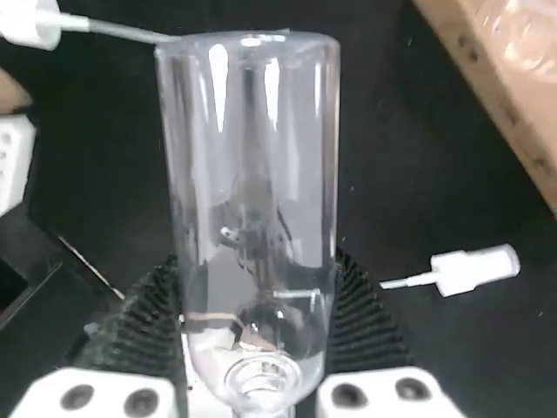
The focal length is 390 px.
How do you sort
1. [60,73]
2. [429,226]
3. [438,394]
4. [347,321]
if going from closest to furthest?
1. [438,394]
2. [347,321]
3. [60,73]
4. [429,226]

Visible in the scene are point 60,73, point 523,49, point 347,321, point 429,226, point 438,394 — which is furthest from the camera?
point 429,226

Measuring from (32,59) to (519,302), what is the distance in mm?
303

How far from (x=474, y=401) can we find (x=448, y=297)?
0.101 metres

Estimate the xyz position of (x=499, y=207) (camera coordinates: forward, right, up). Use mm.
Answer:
(215, 122, -2)

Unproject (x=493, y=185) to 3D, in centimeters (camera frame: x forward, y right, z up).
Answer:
(21.0, 11.6, 1.0)

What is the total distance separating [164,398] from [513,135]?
188 mm

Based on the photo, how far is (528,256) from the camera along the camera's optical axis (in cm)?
22.9

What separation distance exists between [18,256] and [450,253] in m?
0.259

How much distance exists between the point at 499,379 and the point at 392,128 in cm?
20.0

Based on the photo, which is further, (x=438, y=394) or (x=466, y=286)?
(x=466, y=286)

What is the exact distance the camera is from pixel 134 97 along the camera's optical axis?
199mm

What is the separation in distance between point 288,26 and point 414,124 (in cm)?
7.8

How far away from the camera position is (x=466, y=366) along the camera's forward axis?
269mm

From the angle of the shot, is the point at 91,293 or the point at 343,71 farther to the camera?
the point at 91,293

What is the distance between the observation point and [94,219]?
23.1 centimetres

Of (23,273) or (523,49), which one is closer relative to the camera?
(523,49)

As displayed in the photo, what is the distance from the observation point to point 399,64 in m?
0.186

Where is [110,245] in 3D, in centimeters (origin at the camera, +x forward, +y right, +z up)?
(23.8, -9.8, -2.5)

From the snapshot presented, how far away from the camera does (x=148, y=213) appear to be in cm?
22.8

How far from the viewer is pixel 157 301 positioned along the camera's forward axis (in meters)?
0.103

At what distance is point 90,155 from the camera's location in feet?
0.700

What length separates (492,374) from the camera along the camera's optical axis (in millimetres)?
272
